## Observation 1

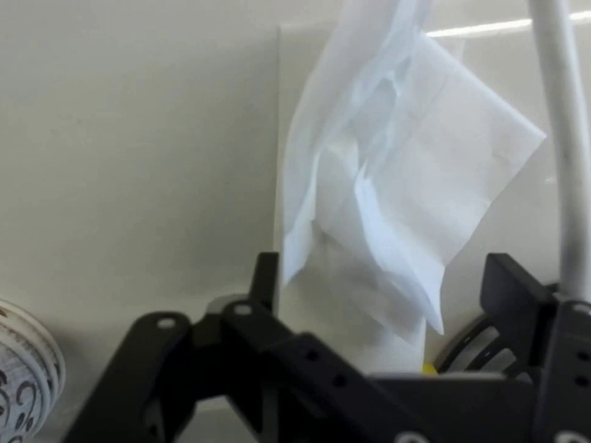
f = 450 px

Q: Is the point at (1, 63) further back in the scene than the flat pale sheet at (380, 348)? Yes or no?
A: no
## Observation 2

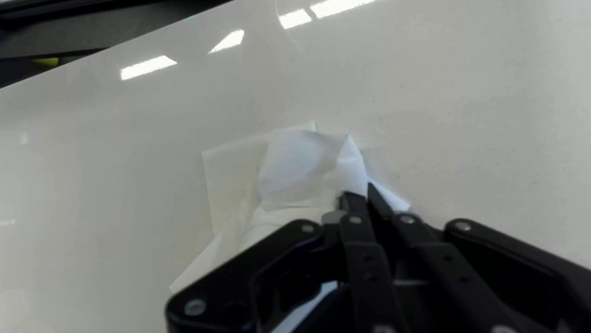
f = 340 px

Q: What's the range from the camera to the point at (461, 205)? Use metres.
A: 0.159 m
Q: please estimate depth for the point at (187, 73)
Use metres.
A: 0.228 m
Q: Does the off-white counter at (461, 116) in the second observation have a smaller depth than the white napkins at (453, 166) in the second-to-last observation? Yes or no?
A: yes
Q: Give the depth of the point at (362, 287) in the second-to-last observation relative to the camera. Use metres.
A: 0.218 m
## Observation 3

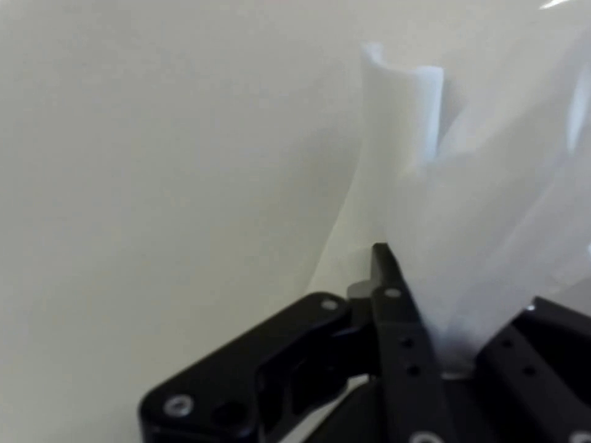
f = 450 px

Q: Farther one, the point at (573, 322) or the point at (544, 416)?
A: the point at (573, 322)
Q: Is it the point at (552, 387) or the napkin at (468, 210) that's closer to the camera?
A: the point at (552, 387)
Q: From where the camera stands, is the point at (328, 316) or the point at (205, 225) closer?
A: the point at (328, 316)
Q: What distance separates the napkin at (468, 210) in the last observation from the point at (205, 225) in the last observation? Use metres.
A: 0.126 m
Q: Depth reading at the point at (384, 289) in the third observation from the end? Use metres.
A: 0.216 m
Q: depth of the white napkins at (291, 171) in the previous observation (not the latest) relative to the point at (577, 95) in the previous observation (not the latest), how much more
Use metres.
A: 0.046 m
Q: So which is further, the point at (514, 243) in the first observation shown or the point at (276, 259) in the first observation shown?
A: the point at (514, 243) in the first observation shown
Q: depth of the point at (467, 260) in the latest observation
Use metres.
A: 0.125 m
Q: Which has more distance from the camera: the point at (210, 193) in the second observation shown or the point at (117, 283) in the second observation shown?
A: the point at (117, 283) in the second observation shown
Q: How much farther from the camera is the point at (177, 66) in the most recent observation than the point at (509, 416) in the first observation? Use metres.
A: 0.107 m
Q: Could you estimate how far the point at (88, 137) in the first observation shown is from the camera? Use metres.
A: 0.207 m
